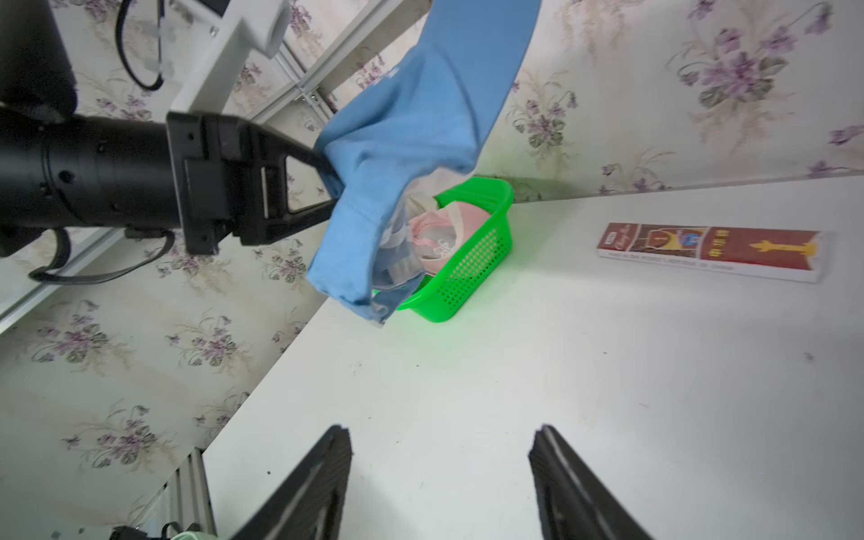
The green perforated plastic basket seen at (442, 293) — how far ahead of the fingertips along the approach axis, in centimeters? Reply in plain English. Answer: Around 32.9 centimetres to go.
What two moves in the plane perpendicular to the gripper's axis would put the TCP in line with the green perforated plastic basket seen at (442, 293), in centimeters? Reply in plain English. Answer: It's 0.8 centimetres to the right and 14.7 centimetres down in the gripper's frame.
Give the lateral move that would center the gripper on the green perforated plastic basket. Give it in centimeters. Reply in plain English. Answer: I'd say 0.8 centimetres to the right.
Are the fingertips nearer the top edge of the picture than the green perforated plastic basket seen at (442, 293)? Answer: No.
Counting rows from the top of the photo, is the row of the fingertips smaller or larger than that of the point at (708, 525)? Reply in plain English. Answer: The row number is smaller for the fingertips.
